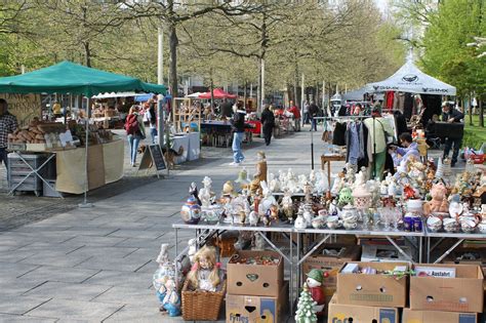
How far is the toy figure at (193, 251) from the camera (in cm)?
594.1
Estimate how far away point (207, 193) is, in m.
6.258
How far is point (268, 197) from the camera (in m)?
6.055
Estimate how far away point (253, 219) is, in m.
5.738
